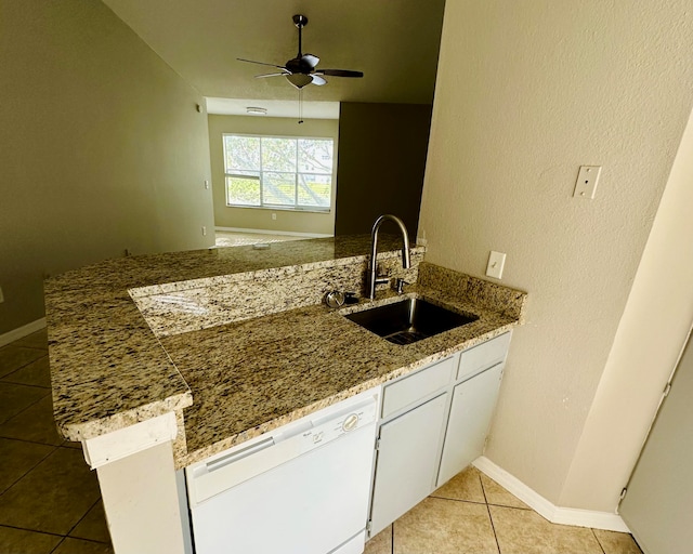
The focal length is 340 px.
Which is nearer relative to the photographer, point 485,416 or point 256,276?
point 256,276

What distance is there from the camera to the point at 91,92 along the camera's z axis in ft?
10.3

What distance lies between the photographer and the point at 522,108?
4.37ft

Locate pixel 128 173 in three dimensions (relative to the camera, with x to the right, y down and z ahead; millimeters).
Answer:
(-2360, -1119, 3650)

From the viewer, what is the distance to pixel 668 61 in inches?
39.6

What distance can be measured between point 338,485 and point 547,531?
3.63ft

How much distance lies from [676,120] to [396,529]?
1.79m

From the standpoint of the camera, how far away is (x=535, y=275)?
1.40 meters

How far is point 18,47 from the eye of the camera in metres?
2.50

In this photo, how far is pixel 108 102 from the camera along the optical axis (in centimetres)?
335

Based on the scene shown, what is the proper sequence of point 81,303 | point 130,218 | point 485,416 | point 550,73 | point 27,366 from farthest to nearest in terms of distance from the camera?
point 130,218, point 27,366, point 485,416, point 550,73, point 81,303

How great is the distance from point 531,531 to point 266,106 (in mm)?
6781

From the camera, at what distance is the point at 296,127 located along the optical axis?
7.28m

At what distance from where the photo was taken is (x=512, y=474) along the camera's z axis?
163 centimetres

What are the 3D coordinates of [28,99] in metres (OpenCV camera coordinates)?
(-2.44, -1.37, 2.59)

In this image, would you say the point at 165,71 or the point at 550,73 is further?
the point at 165,71

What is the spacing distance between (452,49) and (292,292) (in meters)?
1.30

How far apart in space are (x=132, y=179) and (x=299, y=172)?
4.33 m

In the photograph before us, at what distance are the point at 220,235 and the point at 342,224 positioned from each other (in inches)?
144

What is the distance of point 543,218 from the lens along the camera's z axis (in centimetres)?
134

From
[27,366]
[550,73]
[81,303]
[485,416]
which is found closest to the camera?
[81,303]

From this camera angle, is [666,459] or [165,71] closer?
[666,459]

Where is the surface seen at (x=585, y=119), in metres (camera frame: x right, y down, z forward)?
(0.84, -0.55, 1.18)
